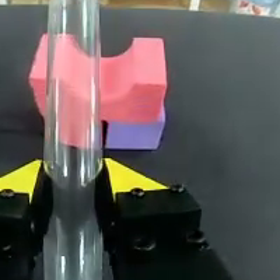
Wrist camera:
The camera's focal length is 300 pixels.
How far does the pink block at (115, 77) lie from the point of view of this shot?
17.8 centimetres.

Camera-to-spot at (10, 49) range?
27.4 centimetres.

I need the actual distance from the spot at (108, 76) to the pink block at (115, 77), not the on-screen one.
0.7 centimetres.

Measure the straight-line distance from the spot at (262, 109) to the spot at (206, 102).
5.7 centimetres.

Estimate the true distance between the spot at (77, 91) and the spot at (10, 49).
21.2 centimetres.

